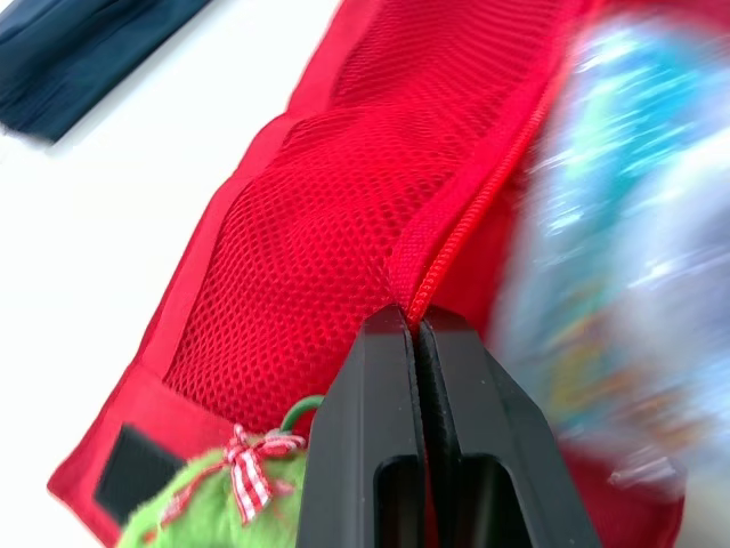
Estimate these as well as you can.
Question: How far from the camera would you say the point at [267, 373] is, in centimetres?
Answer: 12.0 centimetres

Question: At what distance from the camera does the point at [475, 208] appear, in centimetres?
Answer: 9.9 centimetres

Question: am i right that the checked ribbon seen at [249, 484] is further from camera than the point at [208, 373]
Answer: No

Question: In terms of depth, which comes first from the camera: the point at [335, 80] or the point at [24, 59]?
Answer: The point at [335, 80]

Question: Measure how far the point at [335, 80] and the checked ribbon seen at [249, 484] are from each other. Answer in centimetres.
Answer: 16.6 centimetres

